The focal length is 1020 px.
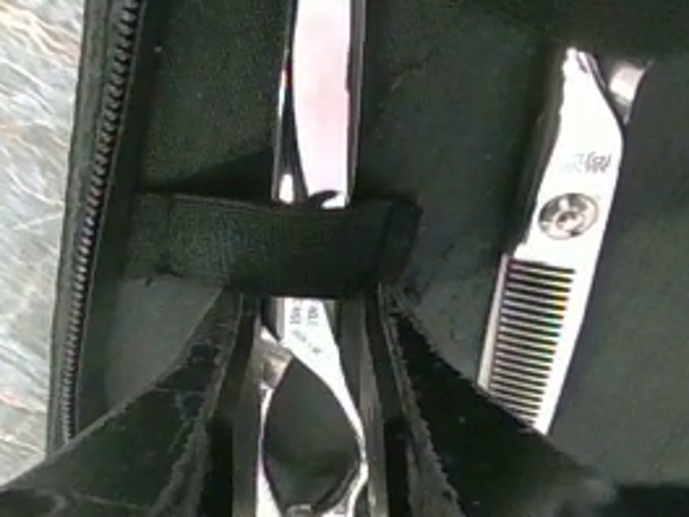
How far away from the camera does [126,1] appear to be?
4.72 inches

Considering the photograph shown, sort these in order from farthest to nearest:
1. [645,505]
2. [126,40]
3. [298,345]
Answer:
1. [298,345]
2. [126,40]
3. [645,505]

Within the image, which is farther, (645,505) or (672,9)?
(672,9)

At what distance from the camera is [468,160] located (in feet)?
0.465

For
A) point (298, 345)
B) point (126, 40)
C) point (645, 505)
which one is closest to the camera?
point (645, 505)

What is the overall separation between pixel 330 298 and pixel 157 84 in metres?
0.040

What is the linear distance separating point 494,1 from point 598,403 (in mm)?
83

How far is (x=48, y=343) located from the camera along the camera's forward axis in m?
0.167

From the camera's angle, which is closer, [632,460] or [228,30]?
[228,30]

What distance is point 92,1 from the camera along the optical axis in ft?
0.407

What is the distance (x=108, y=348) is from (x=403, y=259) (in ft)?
0.163

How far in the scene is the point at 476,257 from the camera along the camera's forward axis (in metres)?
0.154

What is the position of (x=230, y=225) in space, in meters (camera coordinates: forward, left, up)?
(0.140, 0.016, 0.005)

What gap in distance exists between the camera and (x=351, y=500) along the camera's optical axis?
189 millimetres

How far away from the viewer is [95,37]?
127 mm

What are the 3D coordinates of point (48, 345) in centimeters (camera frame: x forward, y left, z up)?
(16.8, 4.8, -1.4)

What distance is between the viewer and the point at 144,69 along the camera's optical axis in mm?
127

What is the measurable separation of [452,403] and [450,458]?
1.3cm

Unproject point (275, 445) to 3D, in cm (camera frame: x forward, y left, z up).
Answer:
(17.9, 1.2, -3.2)

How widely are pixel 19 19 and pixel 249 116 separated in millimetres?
32

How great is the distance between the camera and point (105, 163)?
5.33 inches

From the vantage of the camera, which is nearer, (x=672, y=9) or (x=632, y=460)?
(x=672, y=9)
